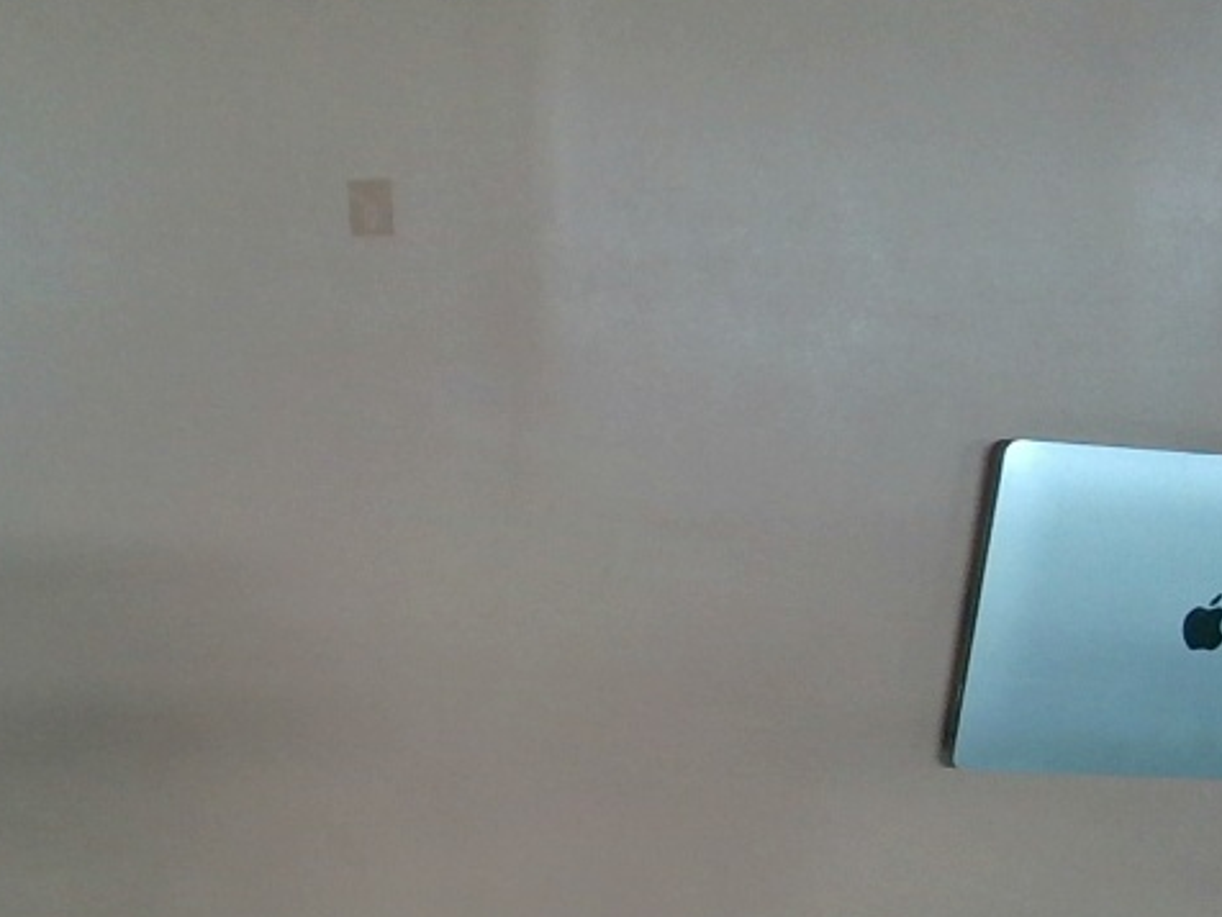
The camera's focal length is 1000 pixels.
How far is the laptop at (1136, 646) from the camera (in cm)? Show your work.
Physical span ≈ 21.0 cm
Edge pixels: (1131, 773), (1145, 449)
Span in the image = √((1145 - 1131)² + (773 - 449)²) = 324 px
Depth = focal length · physical span / span in the image = 1000 · 21.0 / 324 = 64.8 cm
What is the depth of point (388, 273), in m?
0.554
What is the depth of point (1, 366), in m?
0.548
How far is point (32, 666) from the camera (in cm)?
58.2
